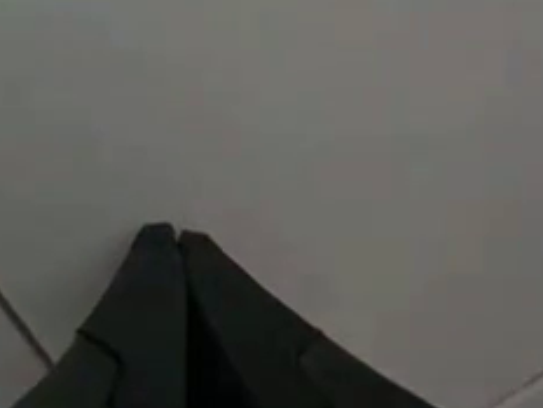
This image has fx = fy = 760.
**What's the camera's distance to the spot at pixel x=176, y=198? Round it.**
5 in

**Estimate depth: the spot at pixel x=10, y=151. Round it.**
4 in

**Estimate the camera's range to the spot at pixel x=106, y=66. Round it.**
4 in

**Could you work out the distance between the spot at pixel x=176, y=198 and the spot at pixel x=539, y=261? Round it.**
3 in

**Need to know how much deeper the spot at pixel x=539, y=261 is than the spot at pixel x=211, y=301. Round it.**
3 in

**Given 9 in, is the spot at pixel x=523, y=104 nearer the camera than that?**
yes

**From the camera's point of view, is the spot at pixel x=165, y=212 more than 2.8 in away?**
yes

